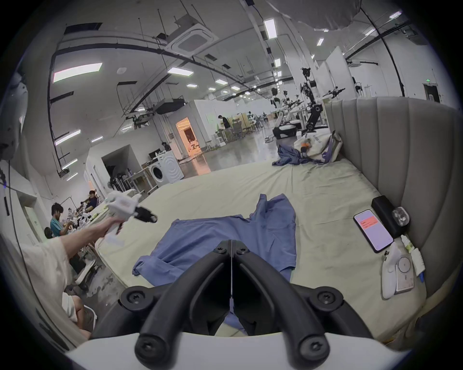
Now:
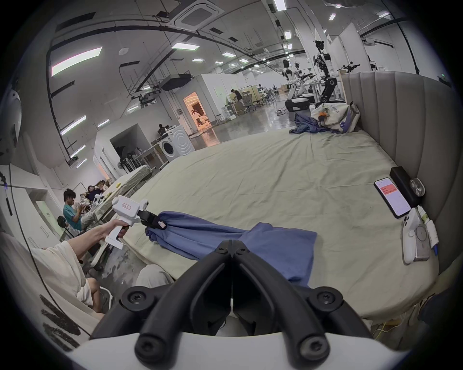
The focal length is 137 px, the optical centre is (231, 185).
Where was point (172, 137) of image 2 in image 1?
[161, 162]
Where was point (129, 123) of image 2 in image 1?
[122, 143]
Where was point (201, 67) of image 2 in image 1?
[194, 93]
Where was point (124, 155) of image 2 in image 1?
[114, 175]
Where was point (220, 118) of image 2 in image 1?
[210, 145]
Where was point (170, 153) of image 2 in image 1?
[159, 177]
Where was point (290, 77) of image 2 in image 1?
[278, 104]
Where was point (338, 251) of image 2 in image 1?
hidden
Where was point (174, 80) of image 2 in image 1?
[167, 104]
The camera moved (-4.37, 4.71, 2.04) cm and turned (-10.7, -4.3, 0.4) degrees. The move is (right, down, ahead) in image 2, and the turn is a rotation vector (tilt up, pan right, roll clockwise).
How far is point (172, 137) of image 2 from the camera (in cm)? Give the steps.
Match in image 1: (161, 162)
Lens distortion: too large to triangulate
Depth by eye ~ 302.1 cm
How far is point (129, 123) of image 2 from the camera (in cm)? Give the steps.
Match in image 1: (122, 143)
Lens distortion: too large to triangulate
Depth by eye ~ 548.8 cm
